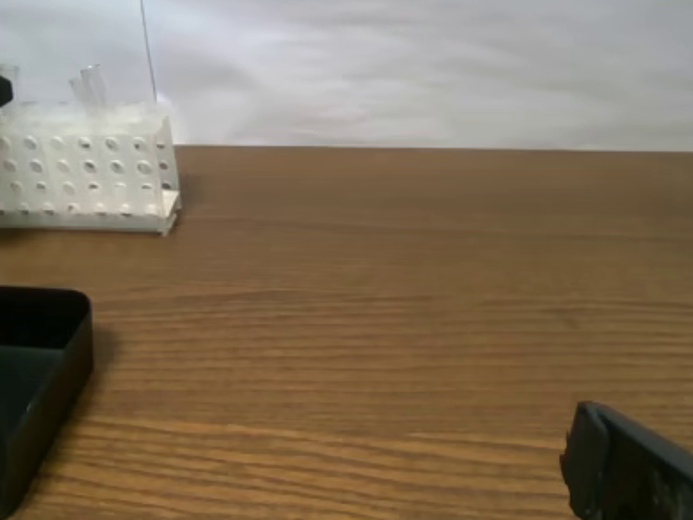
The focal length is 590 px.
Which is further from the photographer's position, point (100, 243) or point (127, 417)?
point (100, 243)

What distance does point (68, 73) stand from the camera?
57.9cm

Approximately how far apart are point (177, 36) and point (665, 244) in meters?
0.47

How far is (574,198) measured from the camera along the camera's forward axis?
54.6 cm

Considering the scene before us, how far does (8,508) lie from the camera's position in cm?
25.2

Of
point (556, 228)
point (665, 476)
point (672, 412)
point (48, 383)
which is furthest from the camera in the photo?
point (556, 228)

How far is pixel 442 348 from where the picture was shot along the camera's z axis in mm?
373

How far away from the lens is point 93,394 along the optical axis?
32.1 centimetres

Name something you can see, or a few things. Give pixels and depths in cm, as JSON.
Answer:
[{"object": "rack", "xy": [63, 164], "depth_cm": 43.9}]

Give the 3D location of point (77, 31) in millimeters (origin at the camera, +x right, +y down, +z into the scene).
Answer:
(-270, -230, 556)

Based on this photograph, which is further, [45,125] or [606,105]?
[606,105]

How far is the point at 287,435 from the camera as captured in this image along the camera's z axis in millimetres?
308

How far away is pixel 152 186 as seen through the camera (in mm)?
449

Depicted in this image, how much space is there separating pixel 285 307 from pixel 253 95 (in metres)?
0.29

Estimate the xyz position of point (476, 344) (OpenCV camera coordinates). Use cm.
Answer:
(8.0, 5.3, 37.7)

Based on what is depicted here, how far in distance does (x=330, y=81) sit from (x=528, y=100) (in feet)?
0.65

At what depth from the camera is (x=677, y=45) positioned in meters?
0.58

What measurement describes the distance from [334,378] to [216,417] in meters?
0.07
